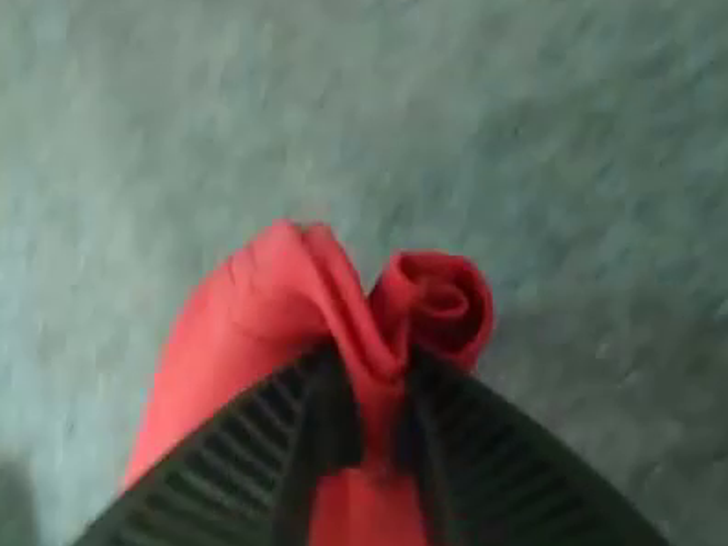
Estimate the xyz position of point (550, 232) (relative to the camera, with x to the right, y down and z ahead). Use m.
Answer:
(0.067, -0.014, 0.295)

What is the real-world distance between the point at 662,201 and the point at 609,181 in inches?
0.78

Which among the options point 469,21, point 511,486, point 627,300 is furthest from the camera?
point 469,21

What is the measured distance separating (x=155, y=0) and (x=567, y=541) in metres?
0.34

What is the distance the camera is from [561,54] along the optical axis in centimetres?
30.3

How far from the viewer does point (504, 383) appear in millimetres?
292

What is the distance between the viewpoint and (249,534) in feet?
0.30

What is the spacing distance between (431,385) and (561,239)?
183 millimetres

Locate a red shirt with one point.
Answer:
[254, 337]

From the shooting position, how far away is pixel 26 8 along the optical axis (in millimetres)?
399

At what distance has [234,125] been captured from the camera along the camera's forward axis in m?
0.35

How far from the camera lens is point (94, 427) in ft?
1.14

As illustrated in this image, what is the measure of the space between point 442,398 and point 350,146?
0.22m

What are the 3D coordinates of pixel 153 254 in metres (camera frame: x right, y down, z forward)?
(-0.087, -0.008, 0.351)

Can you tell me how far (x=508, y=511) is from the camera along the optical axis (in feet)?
0.31

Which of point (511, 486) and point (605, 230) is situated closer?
point (511, 486)

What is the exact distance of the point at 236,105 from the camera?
1.146 ft

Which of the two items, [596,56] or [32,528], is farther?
[32,528]
